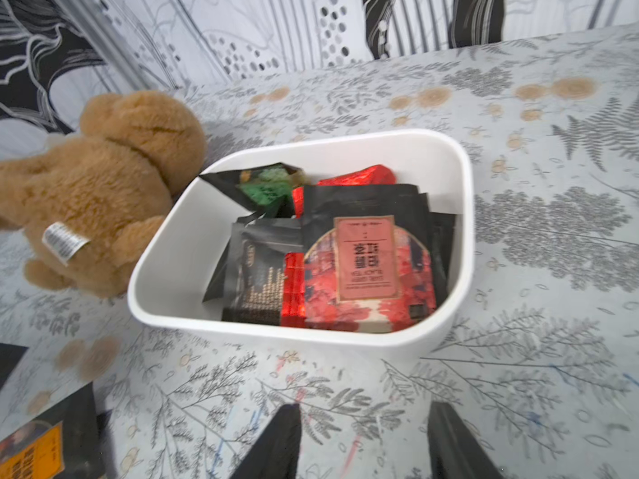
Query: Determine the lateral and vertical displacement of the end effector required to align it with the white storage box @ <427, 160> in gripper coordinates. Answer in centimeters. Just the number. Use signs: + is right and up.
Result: [+4.8, +3.7]
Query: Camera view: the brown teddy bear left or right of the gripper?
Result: left
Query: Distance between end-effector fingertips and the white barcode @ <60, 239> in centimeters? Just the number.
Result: 29.2
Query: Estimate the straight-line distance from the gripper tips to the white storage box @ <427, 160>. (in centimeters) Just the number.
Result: 19.3
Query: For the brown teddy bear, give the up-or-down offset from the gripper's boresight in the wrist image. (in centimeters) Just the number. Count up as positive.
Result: +1.0
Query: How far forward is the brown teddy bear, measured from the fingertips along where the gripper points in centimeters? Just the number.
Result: 17.5
